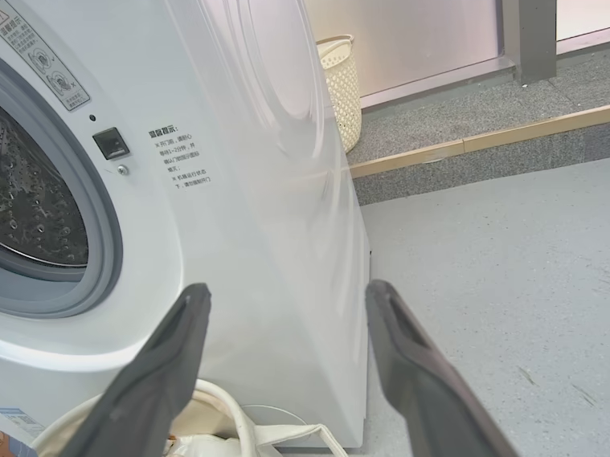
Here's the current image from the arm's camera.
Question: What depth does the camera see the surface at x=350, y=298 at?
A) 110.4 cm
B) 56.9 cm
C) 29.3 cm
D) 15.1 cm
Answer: B

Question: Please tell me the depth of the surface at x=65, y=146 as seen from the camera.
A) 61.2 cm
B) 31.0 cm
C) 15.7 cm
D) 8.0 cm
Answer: B

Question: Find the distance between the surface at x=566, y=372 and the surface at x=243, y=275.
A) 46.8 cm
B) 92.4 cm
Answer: A

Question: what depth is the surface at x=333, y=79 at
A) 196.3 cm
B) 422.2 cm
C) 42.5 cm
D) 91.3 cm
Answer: D

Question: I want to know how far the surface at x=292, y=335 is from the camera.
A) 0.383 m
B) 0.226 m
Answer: A

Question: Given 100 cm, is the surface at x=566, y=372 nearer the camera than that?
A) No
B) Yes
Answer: B

